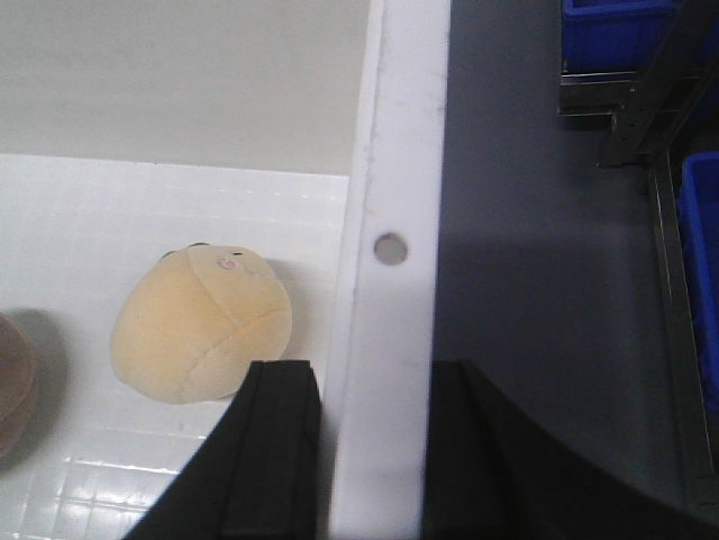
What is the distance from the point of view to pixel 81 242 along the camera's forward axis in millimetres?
360

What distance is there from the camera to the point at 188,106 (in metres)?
0.302

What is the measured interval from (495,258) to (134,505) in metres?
0.998

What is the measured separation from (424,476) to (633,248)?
1.231 m

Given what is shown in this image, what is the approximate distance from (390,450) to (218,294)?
0.665 ft

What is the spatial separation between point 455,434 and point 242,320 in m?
0.196

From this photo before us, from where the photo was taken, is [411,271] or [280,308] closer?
[411,271]

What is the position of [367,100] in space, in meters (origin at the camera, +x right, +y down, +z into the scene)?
(0.002, -0.028, 0.104)

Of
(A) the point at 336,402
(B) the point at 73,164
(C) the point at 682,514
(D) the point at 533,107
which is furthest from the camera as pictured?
(D) the point at 533,107

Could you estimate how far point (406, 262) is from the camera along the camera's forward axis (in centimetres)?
9.2

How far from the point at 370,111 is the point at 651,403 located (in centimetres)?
111.8

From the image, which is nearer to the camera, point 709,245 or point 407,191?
point 407,191

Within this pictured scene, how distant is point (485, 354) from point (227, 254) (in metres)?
0.898

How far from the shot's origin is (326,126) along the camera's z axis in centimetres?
29.9

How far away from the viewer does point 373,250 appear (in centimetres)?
9.2

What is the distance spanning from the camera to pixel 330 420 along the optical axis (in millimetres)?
91

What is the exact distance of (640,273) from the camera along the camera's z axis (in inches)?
45.19

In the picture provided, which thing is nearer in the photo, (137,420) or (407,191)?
(407,191)

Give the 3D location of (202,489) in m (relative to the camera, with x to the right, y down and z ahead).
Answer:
(-0.021, 0.032, 0.076)

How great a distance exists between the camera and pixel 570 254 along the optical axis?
1.176 m

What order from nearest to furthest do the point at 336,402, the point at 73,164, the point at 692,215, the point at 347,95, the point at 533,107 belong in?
the point at 336,402
the point at 347,95
the point at 73,164
the point at 692,215
the point at 533,107

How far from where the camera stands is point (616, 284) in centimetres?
114.4

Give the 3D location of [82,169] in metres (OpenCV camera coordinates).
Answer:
(-0.186, -0.056, 0.378)
